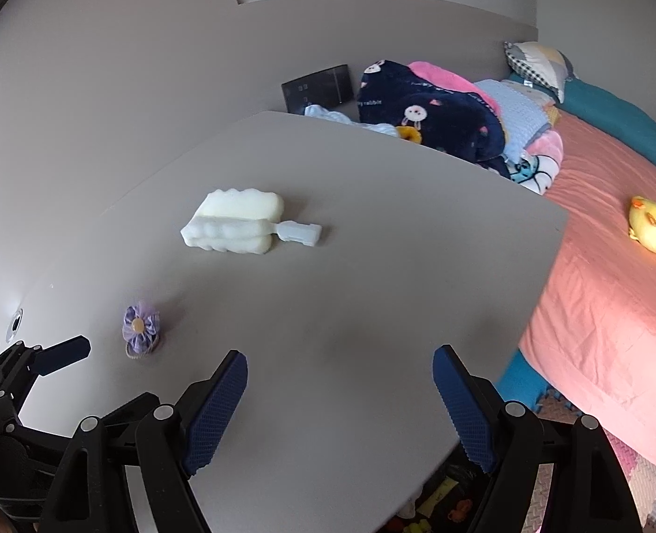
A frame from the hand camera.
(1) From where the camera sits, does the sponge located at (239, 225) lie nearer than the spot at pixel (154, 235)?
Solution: Yes
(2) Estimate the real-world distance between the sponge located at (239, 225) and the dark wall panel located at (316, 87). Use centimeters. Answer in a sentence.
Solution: The straight-line distance between the sponge located at (239, 225) and the dark wall panel located at (316, 87) is 44.7 cm.
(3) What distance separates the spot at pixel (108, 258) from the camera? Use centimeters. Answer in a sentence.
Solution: The spot at pixel (108, 258) is at a depth of 26.8 cm.
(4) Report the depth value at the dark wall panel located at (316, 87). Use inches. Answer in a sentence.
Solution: Seen from the camera, the dark wall panel located at (316, 87) lies at a depth of 19.9 in.
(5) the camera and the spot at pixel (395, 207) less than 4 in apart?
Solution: No
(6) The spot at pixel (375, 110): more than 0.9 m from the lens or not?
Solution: No
